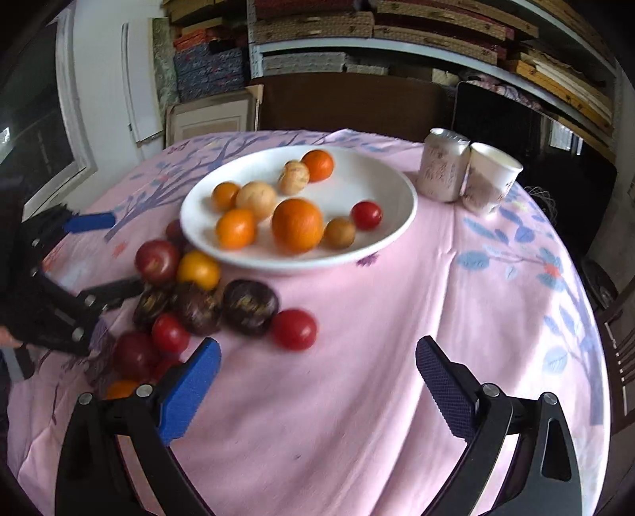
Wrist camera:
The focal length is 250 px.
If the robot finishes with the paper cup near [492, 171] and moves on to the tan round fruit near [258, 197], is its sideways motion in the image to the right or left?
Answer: Left.
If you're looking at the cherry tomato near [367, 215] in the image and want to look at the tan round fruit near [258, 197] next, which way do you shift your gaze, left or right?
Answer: Left.
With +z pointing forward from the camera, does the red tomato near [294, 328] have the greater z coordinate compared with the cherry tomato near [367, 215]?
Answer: No.
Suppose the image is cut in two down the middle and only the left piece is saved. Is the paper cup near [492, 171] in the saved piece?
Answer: No.
